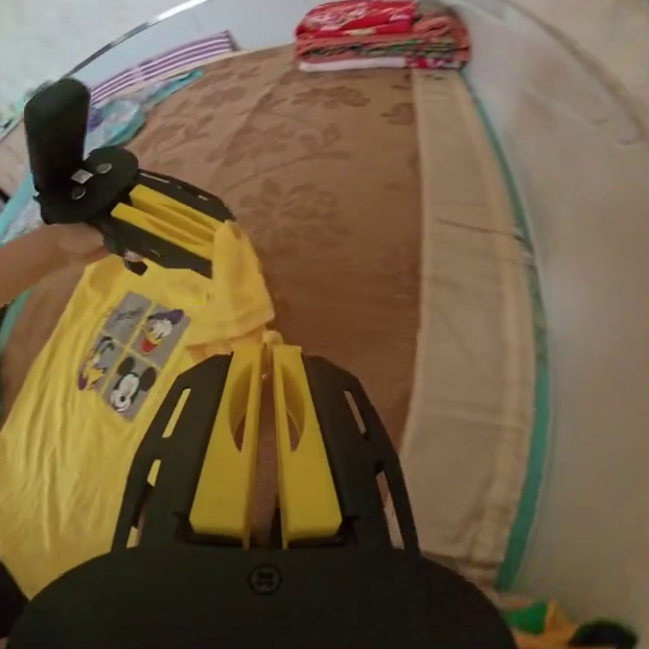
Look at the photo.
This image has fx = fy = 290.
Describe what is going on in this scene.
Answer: Two black and yellow grippers are handling a piece of yellow clothing with cartoon characters on it, and an arm reaches in from the left. It lies on a brown, flower-patterned cloth with a beige border. A stack of folded, mostly red fabric sits at the far end, and more cloth lies on the left.
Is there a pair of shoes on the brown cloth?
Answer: No, there are no shoes there.
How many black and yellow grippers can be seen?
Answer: There are two black and yellow grippers.
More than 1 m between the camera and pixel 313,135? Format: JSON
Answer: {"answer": false}
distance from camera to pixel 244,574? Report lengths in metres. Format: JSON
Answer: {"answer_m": 0.040}
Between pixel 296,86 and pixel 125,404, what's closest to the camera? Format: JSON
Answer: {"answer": "pixel 125,404"}
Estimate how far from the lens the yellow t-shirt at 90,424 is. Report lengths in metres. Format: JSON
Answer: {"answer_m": 0.367}
